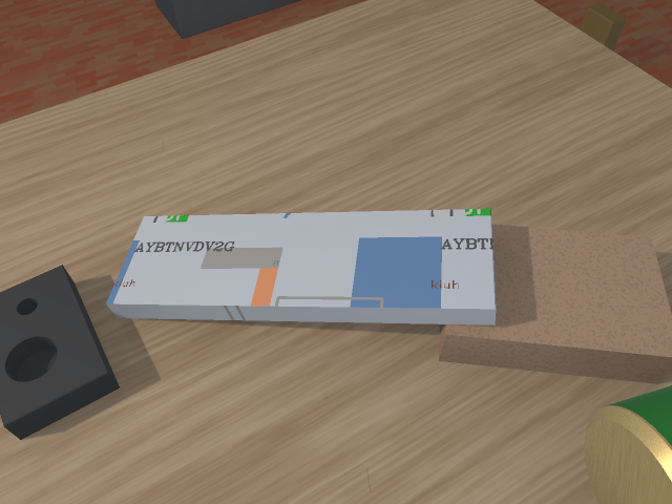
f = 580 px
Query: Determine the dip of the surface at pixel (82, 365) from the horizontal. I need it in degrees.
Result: 0°
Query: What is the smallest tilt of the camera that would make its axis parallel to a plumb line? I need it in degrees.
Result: 38°
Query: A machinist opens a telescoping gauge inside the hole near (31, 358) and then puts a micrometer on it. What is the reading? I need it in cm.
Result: 2.4 cm
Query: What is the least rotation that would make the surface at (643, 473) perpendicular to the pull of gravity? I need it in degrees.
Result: 90°
